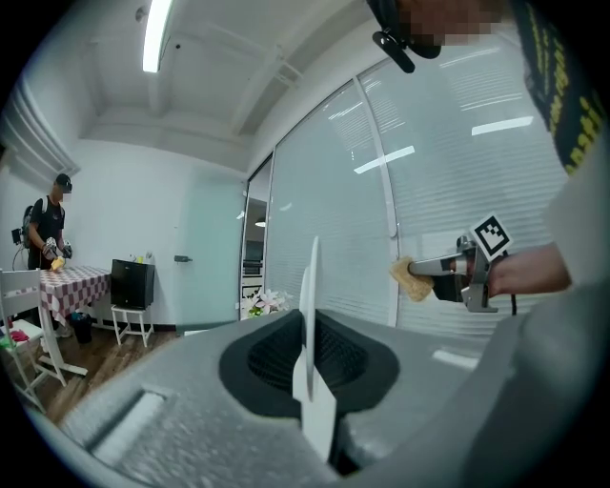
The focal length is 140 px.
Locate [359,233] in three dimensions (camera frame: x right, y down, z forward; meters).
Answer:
(0.254, -0.031, 0.634)

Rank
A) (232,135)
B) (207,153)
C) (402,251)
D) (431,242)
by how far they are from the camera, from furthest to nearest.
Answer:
1. (232,135)
2. (207,153)
3. (402,251)
4. (431,242)

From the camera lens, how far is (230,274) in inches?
76.82

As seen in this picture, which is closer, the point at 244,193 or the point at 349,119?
the point at 349,119

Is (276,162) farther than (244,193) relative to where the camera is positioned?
No

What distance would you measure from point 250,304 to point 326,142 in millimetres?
1047

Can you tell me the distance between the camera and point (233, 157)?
7.158ft

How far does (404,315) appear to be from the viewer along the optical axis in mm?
438

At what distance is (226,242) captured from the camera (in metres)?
1.957

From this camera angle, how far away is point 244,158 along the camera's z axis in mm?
2313

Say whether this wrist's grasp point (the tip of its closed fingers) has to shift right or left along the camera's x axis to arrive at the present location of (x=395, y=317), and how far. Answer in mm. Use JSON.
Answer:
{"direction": "right", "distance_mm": 336}

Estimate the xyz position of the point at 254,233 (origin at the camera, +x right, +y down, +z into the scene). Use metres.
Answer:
(-0.832, -0.096, 2.298)

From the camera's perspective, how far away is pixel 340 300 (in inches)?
26.45

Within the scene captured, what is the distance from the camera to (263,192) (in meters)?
2.454

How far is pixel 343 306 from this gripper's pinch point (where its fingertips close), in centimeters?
63.8

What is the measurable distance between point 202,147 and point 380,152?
2.637 m

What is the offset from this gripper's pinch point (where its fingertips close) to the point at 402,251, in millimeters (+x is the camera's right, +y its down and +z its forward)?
(367, -10, 376)

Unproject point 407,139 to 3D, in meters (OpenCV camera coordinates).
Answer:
(0.460, -0.448, 0.482)

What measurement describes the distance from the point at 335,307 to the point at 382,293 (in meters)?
0.265

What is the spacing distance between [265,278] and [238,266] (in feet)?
3.220

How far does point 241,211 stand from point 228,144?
4.316ft

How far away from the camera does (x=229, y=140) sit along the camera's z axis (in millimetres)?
2134

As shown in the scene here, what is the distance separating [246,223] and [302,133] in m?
1.565

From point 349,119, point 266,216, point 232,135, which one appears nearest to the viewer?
point 349,119

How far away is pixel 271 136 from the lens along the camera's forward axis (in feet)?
5.458

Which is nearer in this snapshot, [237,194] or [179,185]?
[179,185]

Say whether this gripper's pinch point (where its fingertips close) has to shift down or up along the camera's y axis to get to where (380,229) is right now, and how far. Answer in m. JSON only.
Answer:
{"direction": "up", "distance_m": 0.097}
